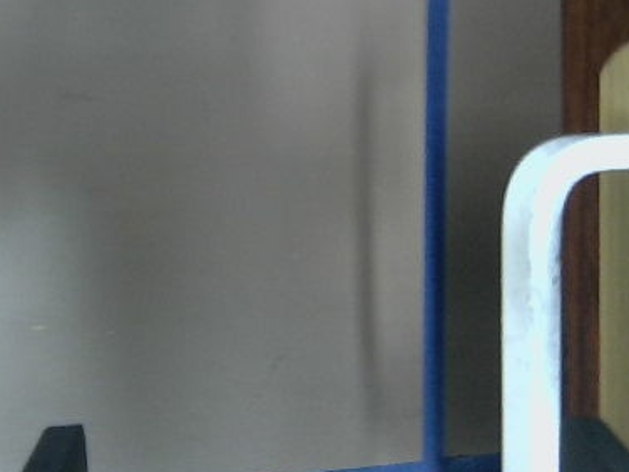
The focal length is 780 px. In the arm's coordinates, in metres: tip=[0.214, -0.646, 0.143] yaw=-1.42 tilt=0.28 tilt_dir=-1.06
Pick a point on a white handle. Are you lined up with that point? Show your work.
White handle: pixel (532, 343)
Spot straight below the gripper: (195, 306)
Offset right in the image ≈ 0.060 m
Offset up in the image ≈ 0.012 m (measured in the arm's xy plane; from this camera angle, the point appears below the landing spot)
Image right, in the arm's axes = (cos(yaw), sin(yaw)) = (cos(-1.42), sin(-1.42)) = (0.150, -0.989)
Image up, in the arm's axes = (-sin(yaw), cos(yaw)) = (0.989, 0.150)
Move = offset right * image right + offset up * image up = 0.060 * (0.150, -0.989) + 0.012 * (0.989, 0.150) = (0.021, -0.058) m
Target = tip + move = (0.214, -0.646) + (0.021, -0.058) = (0.235, -0.704) m
Distance to move = sqrt(0.021^2 + (-0.058)^2) = 0.062 m
Lined up (within 0.02 m)? 0.062 >= 0.02, so no
